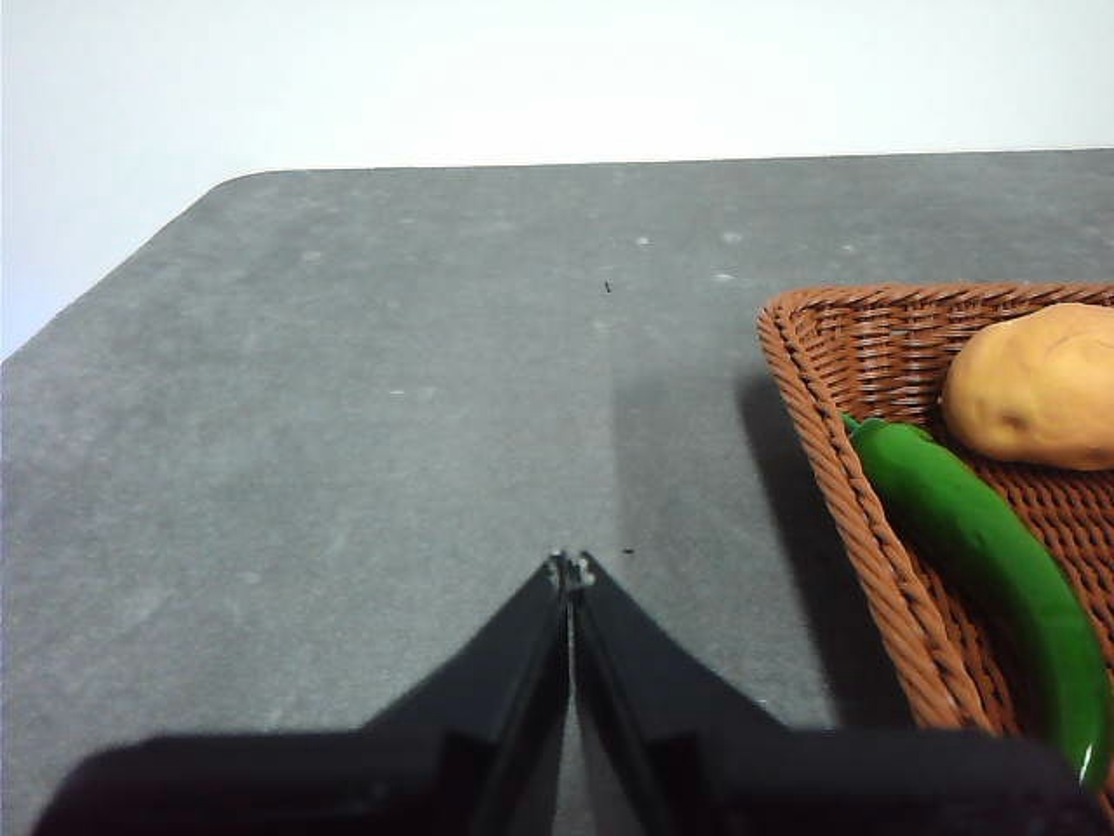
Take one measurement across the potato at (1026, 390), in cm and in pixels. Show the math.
Real size: about 5.6 cm
Edges: (1026, 316), (1026, 460)
Size in pixels = 460 - 316 = 144 px
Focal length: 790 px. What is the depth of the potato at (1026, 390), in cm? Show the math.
Depth = focal length * real size / size in pixels = 790 * 5.6 / 144 = 30.7 cm
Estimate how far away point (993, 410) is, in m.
0.30
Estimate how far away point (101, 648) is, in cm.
27.3
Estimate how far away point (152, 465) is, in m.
0.36
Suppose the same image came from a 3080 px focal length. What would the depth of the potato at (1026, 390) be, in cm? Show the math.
Depth = focal length * real size / size in pixels = 3080 * 5.6 / 144 = 119.8 cm
